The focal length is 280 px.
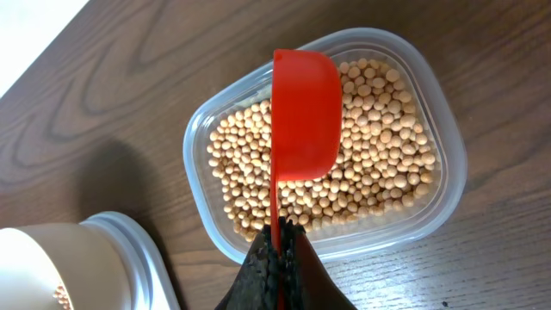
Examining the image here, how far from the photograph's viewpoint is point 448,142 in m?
0.133

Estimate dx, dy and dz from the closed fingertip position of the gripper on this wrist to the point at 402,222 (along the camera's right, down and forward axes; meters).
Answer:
(0.069, 0.002, 0.053)

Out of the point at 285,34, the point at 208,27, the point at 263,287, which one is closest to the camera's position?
the point at 263,287

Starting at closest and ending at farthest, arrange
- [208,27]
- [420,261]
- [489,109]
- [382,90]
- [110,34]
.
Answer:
1. [382,90]
2. [489,109]
3. [420,261]
4. [208,27]
5. [110,34]

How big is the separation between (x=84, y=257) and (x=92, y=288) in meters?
0.029

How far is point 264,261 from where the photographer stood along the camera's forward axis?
7.7 centimetres

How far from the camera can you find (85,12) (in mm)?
335

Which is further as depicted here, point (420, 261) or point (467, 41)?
point (420, 261)

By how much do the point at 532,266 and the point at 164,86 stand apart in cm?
33.5

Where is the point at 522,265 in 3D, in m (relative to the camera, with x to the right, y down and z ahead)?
(0.161, 0.073, 0.179)

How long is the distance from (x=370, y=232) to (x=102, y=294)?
237 mm

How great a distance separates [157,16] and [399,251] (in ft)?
1.035

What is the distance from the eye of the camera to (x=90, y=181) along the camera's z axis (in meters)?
0.360

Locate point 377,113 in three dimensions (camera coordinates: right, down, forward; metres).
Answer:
(0.061, -0.023, 0.162)

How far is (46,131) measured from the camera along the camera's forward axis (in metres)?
0.394

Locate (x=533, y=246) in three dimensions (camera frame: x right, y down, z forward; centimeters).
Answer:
(16.6, 5.9, 17.6)

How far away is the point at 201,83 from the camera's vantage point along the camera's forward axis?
0.272 meters

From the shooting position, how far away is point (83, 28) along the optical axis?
13.31 inches

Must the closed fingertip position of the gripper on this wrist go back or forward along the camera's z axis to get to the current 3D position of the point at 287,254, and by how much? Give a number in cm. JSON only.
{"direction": "back", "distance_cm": 1.8}

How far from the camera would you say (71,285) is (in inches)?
8.79

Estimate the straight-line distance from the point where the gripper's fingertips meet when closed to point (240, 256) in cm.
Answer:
9.8

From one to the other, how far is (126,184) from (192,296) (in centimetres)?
14.9

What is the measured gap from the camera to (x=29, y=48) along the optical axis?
0.367m

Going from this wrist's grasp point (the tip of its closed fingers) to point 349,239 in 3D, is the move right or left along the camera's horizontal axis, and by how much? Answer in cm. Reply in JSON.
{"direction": "right", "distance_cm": 4.4}

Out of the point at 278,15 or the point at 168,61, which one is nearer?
the point at 278,15

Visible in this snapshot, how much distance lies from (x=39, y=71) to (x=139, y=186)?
24.0cm

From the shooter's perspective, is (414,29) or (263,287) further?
(414,29)
